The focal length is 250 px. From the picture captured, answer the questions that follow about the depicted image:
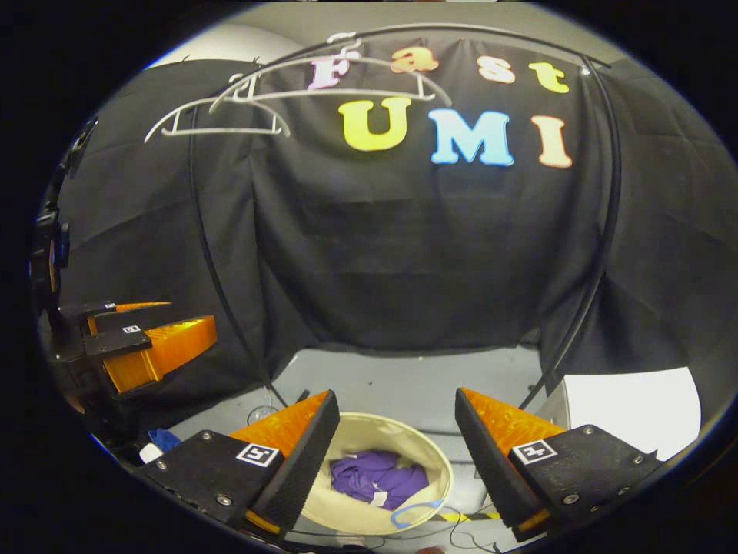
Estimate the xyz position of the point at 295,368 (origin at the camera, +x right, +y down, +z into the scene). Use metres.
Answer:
(-0.471, 0.636, 1.404)

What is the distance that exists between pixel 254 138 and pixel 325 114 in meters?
0.384

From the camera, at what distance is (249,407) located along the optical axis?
1058 millimetres

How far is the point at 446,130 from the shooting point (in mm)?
827

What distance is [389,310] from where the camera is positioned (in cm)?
125.5

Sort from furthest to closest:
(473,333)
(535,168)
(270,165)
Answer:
(473,333), (270,165), (535,168)

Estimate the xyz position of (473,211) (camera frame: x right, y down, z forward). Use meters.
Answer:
(0.440, -0.324, 0.959)

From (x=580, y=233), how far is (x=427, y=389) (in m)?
1.174

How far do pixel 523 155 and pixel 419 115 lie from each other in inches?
18.98

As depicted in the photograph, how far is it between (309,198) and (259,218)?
274mm

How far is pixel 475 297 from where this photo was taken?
1149 millimetres

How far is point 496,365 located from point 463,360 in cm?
20.2

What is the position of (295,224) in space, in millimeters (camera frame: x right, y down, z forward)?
(-355, -285, 1127)

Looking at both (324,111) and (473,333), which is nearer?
(324,111)

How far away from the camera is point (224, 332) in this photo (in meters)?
1.041

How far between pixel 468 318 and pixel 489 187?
0.755 m

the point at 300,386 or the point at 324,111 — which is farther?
the point at 300,386

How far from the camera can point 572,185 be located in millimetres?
748

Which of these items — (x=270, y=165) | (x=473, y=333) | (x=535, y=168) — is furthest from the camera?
(x=473, y=333)

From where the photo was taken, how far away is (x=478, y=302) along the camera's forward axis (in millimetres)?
1157

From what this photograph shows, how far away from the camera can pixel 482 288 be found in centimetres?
111.9

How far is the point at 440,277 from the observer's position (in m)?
1.133
